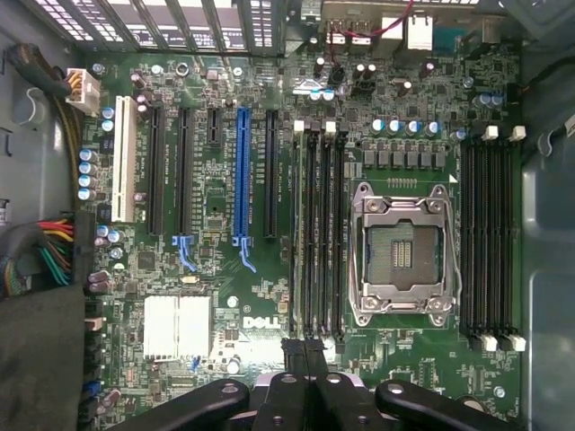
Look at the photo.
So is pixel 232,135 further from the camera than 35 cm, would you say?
No
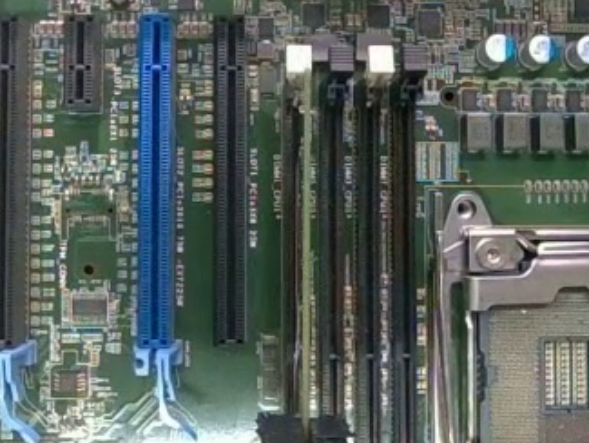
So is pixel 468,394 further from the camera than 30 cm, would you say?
No
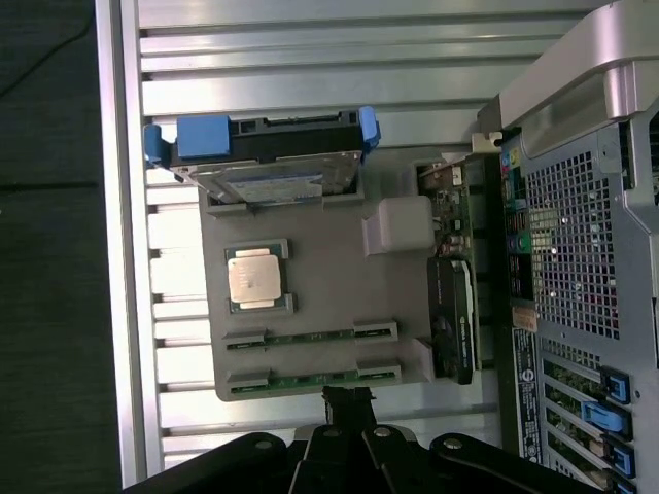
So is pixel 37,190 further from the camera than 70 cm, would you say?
Yes
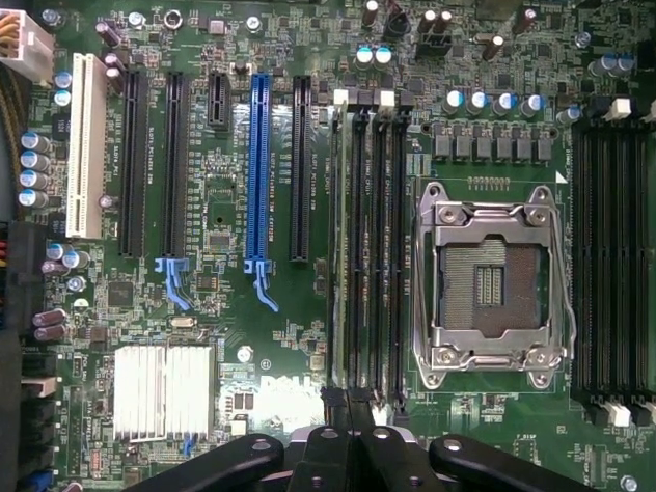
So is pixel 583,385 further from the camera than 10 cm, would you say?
Yes
